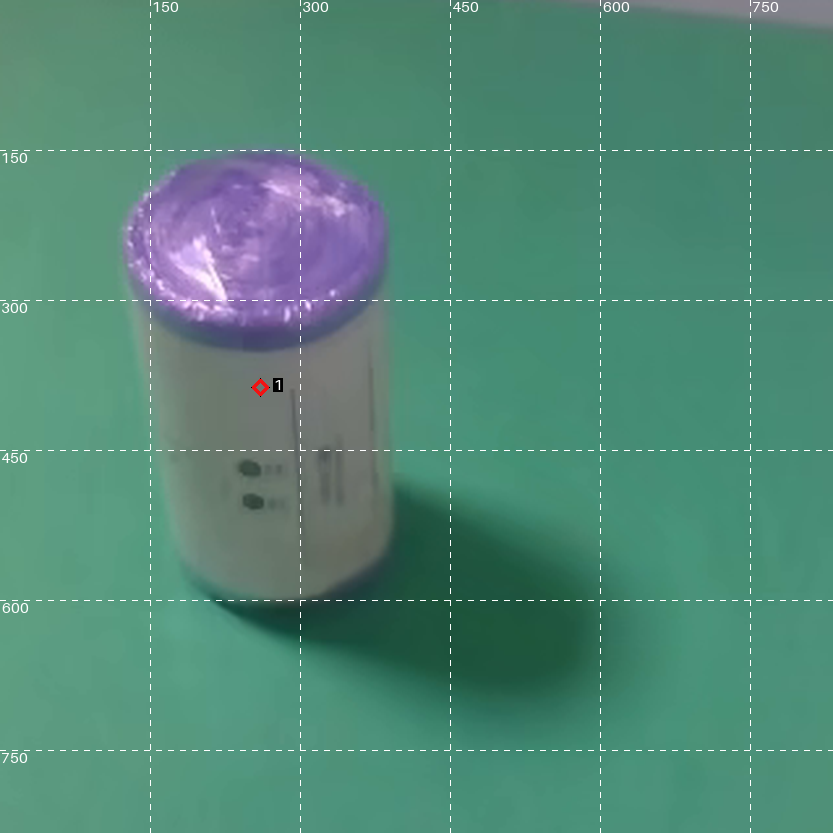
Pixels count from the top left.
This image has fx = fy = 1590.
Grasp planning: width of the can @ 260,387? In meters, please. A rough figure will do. 0.06m
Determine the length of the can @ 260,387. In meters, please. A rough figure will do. 0.12m
